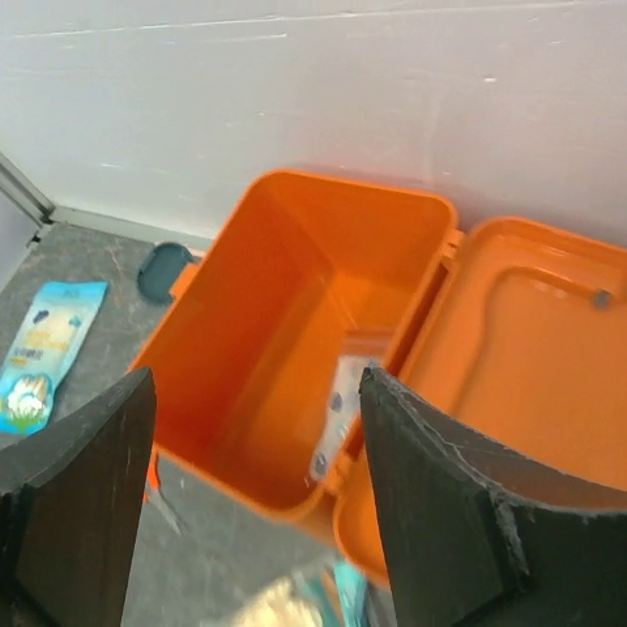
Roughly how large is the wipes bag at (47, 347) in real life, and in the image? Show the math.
Physical size ≈ 17.4 cm
Endpoints: (1, 430), (84, 283)
Size in the image = √((84 - 1)² + (430 - 283)²) = 169 px
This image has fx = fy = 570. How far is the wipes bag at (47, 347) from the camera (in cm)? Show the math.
Distance from the camera = focal length · physical size / size in the image = 570 · 17.4 / 169 = 58.7 cm
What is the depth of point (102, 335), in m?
0.580
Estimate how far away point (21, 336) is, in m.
0.608
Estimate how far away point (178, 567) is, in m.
0.421
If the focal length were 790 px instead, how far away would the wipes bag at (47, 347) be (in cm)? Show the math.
Distance from the camera = focal length · physical size / size in the image = 790 · 17.4 / 169 = 81.3 cm
